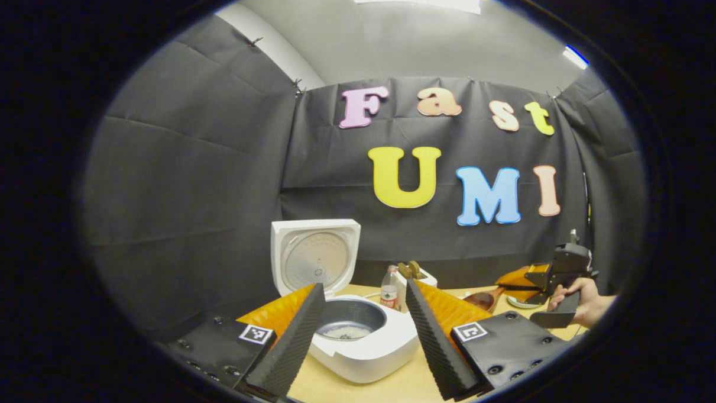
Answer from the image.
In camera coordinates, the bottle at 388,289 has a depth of 651 mm.
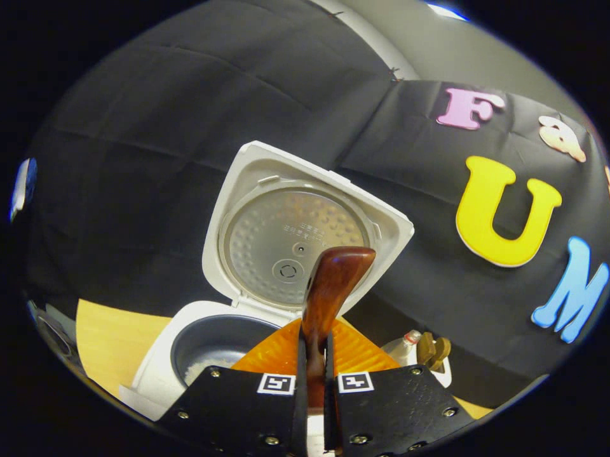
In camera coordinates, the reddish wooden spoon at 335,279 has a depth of 96 mm.
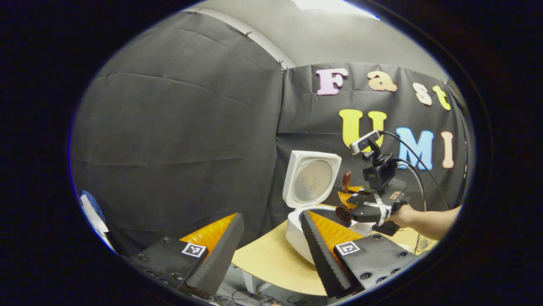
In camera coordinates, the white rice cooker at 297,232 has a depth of 448 mm.
